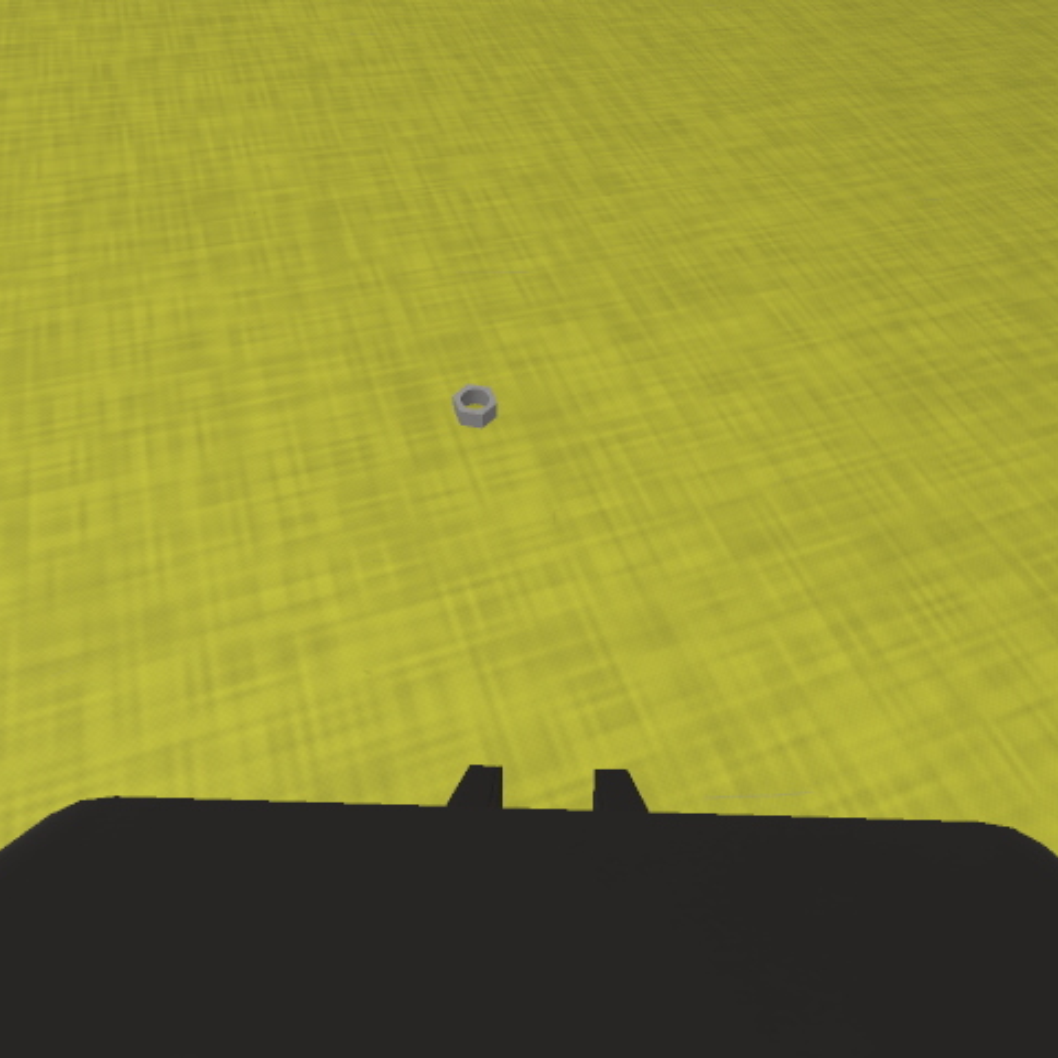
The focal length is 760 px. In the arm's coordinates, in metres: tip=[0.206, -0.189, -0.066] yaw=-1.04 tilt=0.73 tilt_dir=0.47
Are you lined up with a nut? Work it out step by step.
Nut: at (474, 397)
Where the gripper would land if lowered straight down: (546, 798)
Error right in the image ≈ -0.021 m
Error up in the image ≈ 0.097 m
Image right, in the arm's axes = (cos(yaw), sin(yaw)) = (cos(-1.04), sin(-1.04)) = (0.506, -0.862)
Image up, in the arm's axes = (-sin(yaw), cos(yaw)) = (0.862, 0.506)
Move = error right × image right + error up × image up = -0.021 × (0.506, -0.862) + 0.097 × (0.862, 0.506) = (0.073, 0.067) m
New position = tip + move = (0.206, -0.189) + (0.073, 0.067) = (0.279, -0.122) m
Length of the move = √(0.073² + 0.067²) = 0.099 m
Lined up (within 0.02 m)? 0.099 ≥ 0.02, so no
